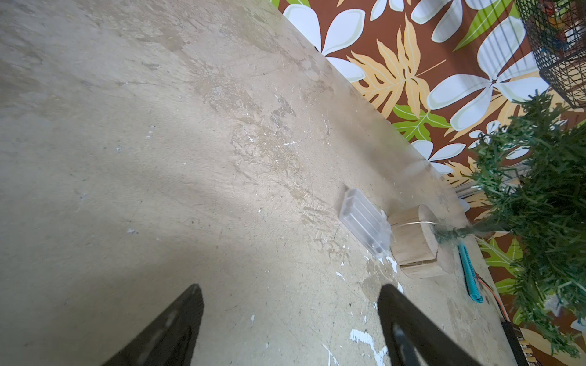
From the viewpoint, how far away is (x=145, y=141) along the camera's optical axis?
14.9cm

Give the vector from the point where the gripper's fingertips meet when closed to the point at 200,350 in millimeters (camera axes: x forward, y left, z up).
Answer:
(25, 54, -43)

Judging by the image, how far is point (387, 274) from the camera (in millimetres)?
271

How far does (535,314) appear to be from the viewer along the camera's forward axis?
0.729 feet

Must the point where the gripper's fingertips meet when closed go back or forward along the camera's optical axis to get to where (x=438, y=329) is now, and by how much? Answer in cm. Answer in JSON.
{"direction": "back", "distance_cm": 2.7}

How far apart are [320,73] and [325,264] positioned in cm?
34.6

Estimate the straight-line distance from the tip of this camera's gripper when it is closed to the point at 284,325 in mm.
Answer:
83

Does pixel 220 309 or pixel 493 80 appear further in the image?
pixel 493 80

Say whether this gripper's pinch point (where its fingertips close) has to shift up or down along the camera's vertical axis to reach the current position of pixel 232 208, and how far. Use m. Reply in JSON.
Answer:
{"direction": "up", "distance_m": 0.029}

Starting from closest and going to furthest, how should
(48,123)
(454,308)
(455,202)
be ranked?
1. (48,123)
2. (454,308)
3. (455,202)

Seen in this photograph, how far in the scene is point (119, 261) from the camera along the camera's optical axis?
114 millimetres

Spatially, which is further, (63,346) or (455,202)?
(455,202)

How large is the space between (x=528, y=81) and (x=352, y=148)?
49.5 centimetres

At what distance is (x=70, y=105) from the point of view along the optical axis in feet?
0.42

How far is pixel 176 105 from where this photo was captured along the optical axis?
0.579ft

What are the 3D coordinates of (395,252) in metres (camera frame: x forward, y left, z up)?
(0.294, -0.148, -0.097)

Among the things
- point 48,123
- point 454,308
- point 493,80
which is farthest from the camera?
point 493,80

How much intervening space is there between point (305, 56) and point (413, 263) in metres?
0.38

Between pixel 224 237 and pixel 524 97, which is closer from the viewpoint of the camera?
pixel 224 237

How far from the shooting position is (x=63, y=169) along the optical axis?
0.377 feet

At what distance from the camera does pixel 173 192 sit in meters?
0.15

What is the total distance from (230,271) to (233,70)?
20.8 centimetres

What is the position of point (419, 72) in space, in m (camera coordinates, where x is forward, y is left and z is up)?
(0.490, -0.304, 0.242)

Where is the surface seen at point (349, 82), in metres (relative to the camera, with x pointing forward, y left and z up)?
(0.497, -0.138, 0.223)

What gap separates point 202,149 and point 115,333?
4.78 inches

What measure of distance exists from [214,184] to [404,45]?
0.50m

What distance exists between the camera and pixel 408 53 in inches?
18.13
